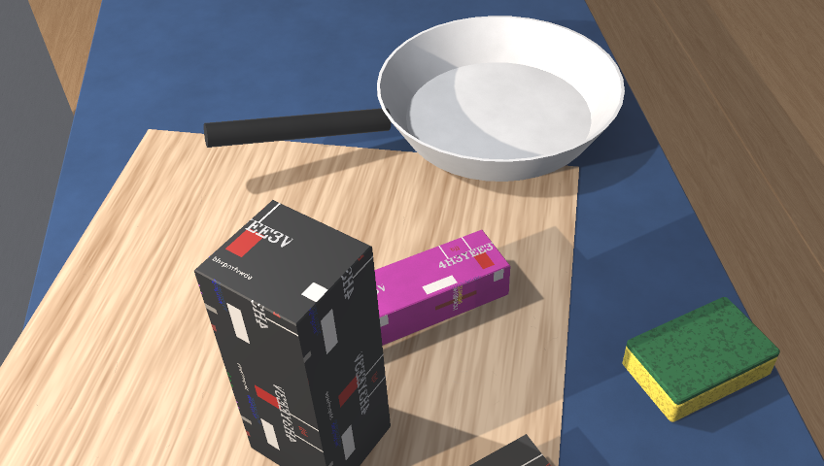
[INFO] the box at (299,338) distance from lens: 464 mm
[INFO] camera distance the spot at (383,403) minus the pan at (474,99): -296 mm
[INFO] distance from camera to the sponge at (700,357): 628 mm
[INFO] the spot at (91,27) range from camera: 2562 mm
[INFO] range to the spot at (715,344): 636 mm
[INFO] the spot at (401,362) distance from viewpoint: 670 mm
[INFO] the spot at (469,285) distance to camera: 681 mm
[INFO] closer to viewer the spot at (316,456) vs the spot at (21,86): the spot at (316,456)
